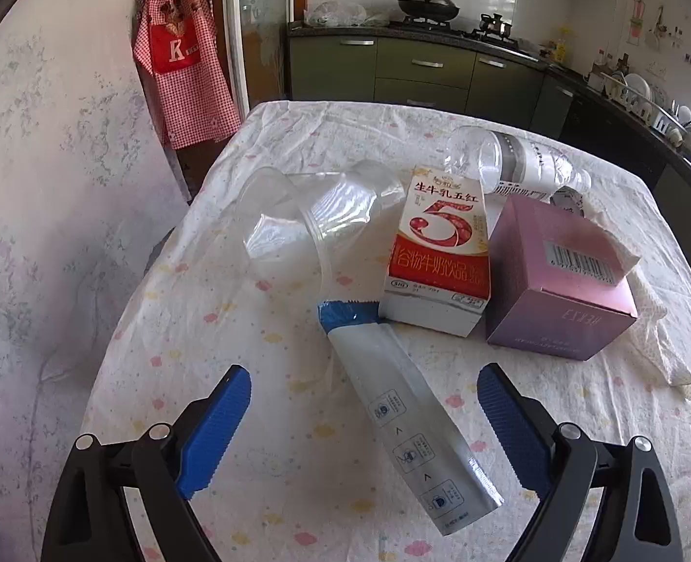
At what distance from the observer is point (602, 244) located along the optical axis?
5.11 inches

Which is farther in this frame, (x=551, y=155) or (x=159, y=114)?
(x=159, y=114)

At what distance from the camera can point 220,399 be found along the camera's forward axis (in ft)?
0.28

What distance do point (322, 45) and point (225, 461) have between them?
1486 mm

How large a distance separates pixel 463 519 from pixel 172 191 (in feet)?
3.61

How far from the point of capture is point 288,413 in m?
0.13

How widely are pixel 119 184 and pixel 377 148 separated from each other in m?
0.77

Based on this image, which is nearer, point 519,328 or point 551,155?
point 519,328

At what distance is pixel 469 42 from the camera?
3.187 feet

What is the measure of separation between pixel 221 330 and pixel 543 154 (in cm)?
29.0

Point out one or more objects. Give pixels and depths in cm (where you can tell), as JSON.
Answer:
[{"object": "long clear wrapper", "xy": [402, 417]}, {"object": "clothed table", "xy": [266, 456], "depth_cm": 11.9}]

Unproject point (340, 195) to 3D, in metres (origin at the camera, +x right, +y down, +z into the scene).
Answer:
(-0.003, -0.041, 0.141)

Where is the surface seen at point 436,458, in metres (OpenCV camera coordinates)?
(0.033, 0.065, 0.093)

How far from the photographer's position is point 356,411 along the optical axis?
133mm

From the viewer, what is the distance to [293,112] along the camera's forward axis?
12.53 inches

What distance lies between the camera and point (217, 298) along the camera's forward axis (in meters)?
0.17

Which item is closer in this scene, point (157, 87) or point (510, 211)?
point (510, 211)

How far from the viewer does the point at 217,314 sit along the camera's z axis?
0.17 metres
